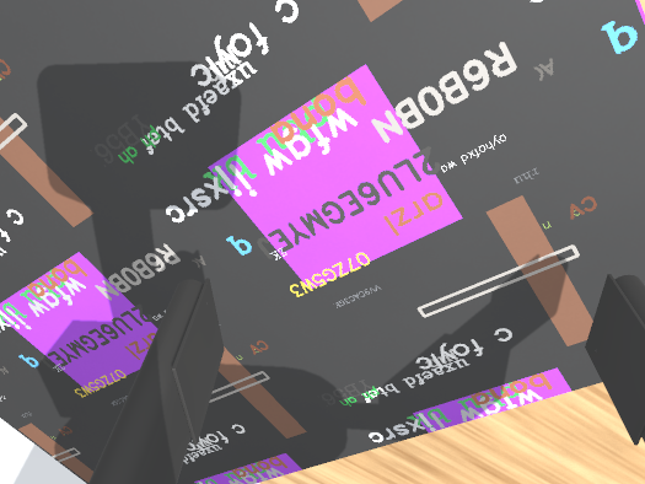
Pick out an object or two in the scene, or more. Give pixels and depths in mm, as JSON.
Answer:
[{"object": "box", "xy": [312, 182], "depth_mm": 134}]

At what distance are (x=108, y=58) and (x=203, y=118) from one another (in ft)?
0.083

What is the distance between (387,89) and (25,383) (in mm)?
177

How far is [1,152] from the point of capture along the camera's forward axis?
14.7 cm

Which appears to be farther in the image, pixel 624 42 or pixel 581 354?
pixel 581 354

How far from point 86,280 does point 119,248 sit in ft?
0.065

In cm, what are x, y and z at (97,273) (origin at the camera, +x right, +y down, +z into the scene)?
(-6.9, 1.0, 16.6)

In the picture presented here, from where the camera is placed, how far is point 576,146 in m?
0.117

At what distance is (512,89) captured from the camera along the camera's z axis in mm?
113

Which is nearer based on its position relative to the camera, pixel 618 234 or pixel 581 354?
pixel 618 234

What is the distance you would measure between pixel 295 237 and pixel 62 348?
0.335 feet

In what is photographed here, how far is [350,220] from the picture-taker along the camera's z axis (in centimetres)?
13.9

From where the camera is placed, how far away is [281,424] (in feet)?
0.625

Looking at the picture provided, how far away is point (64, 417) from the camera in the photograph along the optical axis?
0.695 feet

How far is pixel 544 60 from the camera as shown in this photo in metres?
0.109

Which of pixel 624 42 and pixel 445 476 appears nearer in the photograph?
pixel 624 42

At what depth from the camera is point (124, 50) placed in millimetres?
125

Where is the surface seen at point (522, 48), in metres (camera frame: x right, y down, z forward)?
(0.042, -0.040, 0.108)
